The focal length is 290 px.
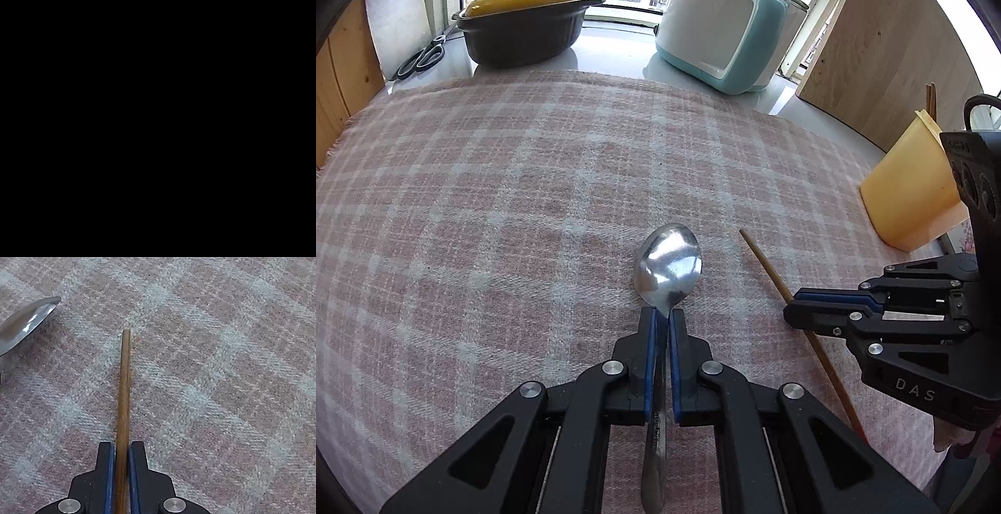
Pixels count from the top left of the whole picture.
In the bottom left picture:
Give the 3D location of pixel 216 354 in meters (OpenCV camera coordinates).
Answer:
(0.029, -0.015, 0.140)

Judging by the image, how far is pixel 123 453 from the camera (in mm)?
123

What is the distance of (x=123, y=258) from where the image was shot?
0.158 m

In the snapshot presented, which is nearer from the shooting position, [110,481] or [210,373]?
[110,481]

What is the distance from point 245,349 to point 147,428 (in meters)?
0.063

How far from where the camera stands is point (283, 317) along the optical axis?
0.145 m

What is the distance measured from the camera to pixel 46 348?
145 mm

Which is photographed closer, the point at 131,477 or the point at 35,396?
the point at 131,477

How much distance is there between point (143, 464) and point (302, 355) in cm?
10.0

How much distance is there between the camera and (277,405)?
13.3 cm

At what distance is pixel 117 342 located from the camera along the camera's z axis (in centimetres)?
14.4

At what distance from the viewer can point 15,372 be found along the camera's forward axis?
0.142m

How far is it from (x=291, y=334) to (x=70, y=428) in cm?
12.6

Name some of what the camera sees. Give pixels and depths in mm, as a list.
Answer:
- spoon (25, 326): 132 mm
- wooden chopstick (123, 383): 135 mm

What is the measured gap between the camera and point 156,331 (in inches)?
5.70

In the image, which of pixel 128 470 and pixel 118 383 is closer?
pixel 128 470

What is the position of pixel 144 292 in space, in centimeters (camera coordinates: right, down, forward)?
(-0.7, -5.1, 15.1)
